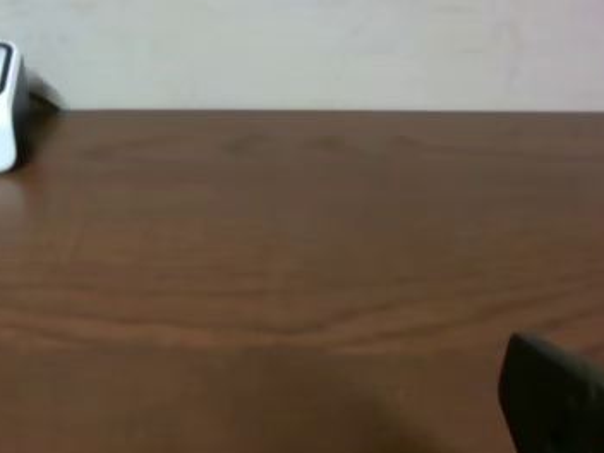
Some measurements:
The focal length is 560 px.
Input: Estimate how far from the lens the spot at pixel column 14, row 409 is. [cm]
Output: Around 26.9 cm.
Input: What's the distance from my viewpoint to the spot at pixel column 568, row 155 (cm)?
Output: Around 56.3 cm.
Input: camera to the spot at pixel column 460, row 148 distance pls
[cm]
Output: Around 55.8 cm.
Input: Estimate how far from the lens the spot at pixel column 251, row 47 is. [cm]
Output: Around 55.3 cm.
